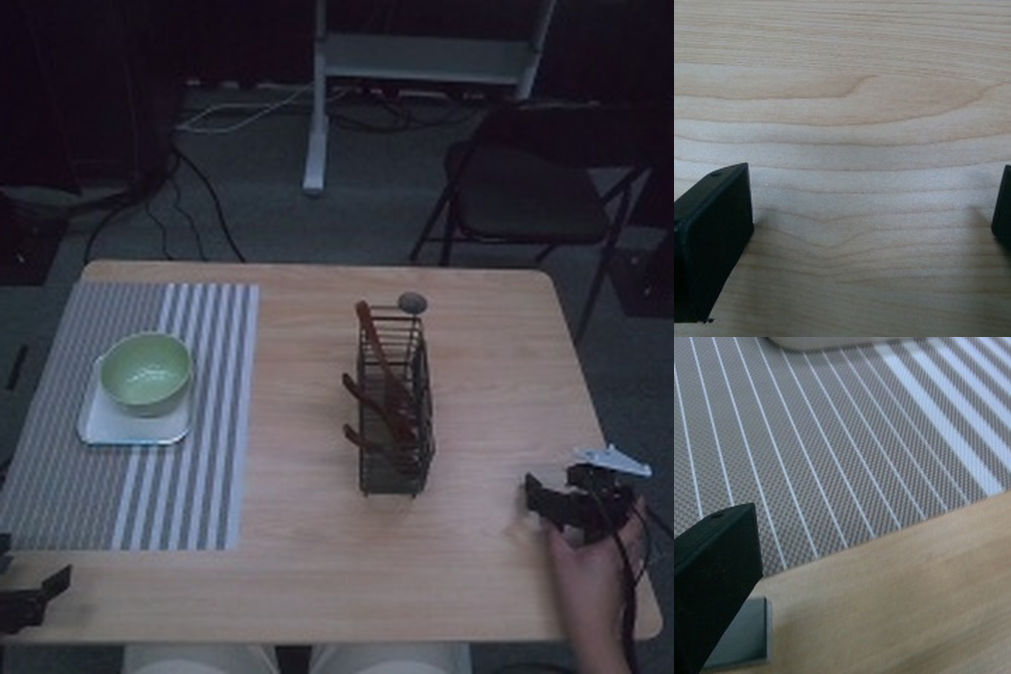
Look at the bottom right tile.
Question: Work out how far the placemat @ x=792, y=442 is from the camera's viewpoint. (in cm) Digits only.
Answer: 16.3

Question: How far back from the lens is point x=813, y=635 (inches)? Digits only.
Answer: 4.4

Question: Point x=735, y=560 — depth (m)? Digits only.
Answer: 0.079

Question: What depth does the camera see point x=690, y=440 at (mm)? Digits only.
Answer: 162

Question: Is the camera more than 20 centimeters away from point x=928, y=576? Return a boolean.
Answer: false

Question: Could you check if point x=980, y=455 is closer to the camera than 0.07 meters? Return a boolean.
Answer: false

